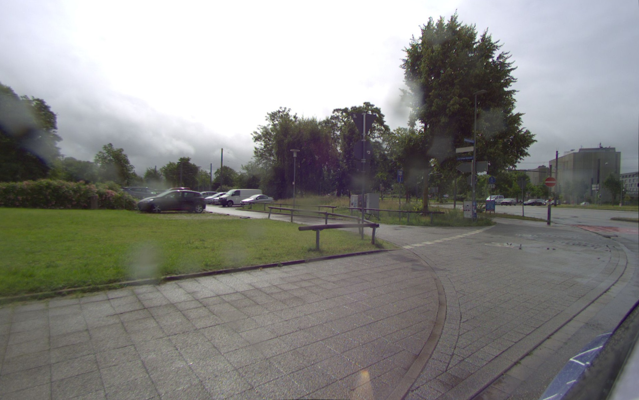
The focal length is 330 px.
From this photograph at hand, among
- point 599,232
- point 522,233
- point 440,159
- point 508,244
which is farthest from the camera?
point 440,159

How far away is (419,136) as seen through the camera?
65.0ft

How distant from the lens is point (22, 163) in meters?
55.9

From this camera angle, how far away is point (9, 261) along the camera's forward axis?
5246 millimetres

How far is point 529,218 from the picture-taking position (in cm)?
2322

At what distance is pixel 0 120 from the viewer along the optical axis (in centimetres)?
5530

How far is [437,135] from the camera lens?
63.1 feet

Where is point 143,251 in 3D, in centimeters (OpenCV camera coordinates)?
(-332, 102, 638)

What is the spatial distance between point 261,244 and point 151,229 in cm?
478

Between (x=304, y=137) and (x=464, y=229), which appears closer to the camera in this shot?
(x=464, y=229)

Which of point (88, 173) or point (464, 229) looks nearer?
point (464, 229)

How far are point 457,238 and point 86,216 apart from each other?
15163mm

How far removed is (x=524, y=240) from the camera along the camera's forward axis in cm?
1118

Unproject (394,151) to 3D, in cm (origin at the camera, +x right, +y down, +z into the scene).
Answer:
(472, -253, 1957)

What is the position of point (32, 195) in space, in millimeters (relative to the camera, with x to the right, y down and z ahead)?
(-15431, -47, 18035)

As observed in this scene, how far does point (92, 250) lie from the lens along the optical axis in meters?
6.33

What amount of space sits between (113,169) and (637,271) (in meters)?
39.4

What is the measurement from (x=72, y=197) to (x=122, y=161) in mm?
17359

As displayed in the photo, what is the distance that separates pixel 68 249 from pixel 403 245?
773 cm

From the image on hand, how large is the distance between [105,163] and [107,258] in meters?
33.8

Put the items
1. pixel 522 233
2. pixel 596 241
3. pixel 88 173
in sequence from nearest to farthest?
pixel 596 241
pixel 522 233
pixel 88 173

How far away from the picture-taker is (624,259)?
8204 mm
